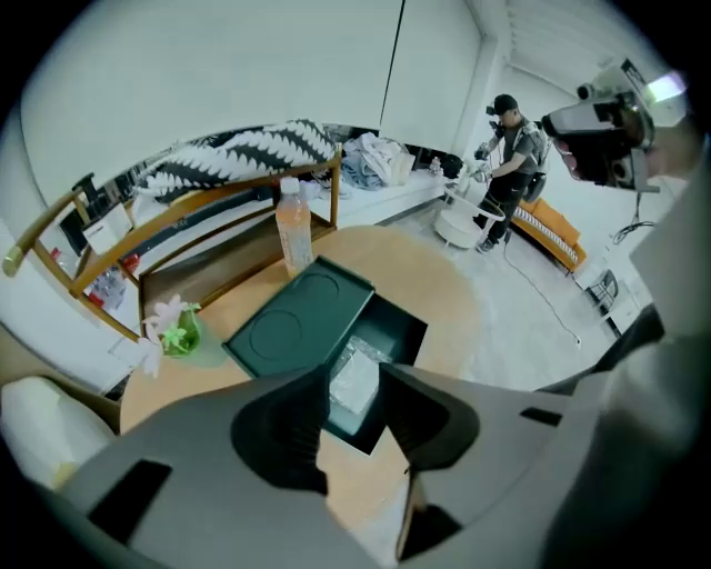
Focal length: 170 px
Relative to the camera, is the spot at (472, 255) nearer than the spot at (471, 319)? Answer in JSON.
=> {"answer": false}
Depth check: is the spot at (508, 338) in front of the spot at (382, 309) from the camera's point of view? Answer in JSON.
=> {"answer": false}
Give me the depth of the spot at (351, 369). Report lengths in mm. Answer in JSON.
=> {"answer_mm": 277}
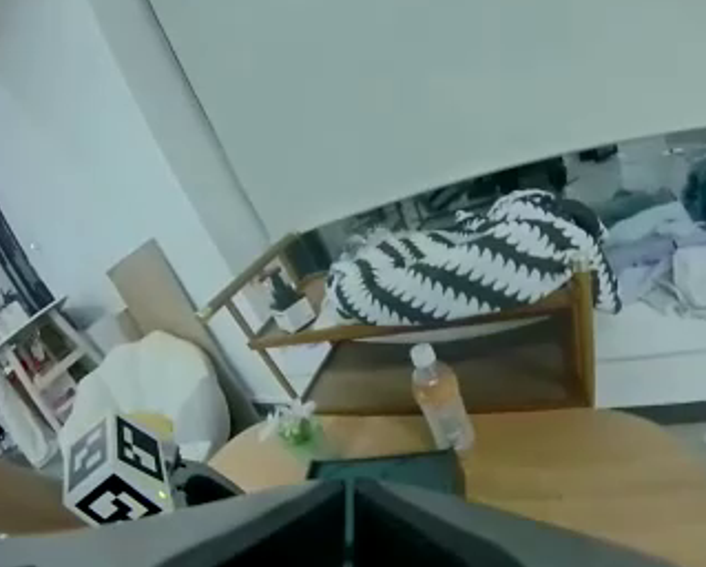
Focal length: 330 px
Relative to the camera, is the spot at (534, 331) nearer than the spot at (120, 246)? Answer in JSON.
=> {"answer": true}
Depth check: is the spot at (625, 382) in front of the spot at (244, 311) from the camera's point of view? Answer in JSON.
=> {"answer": true}
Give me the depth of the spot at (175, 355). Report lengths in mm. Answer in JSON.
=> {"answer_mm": 1388}
